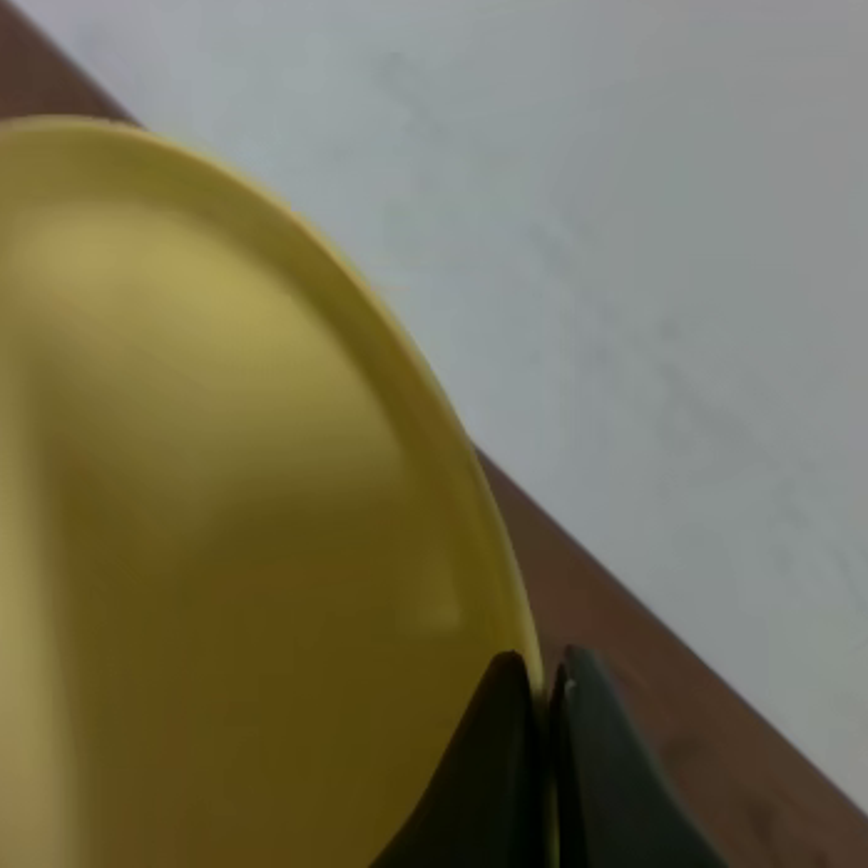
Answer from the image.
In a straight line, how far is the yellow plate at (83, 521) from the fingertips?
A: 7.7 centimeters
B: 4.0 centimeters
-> A
